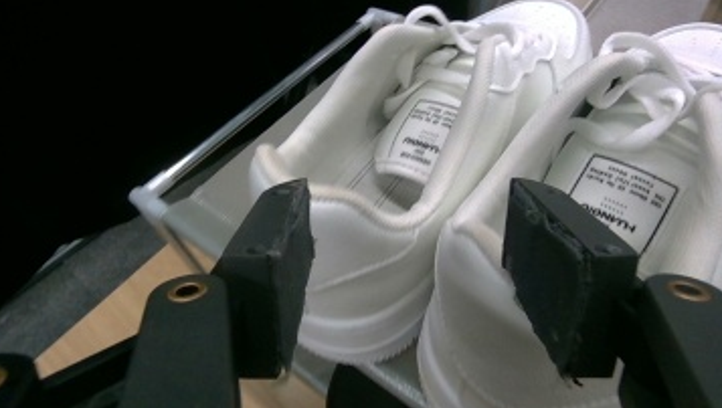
Q: the camera and the surface at (330,342) more than 90 mm apart?
A: yes
Q: the camera and the surface at (692,168) more than 92 mm apart?
A: yes
Q: the camera and the surface at (445,27) more than 92 mm apart?
A: yes
Q: the camera and the surface at (286,202) more than 200 mm apart?
A: no
Q: the camera and the surface at (704,382) more than 24 mm apart?
A: yes
Q: the camera and the surface at (340,318) more than 400 mm apart?
A: no
Q: Estimate the camera's range to the surface at (551,112).
A: Close to 157 mm.
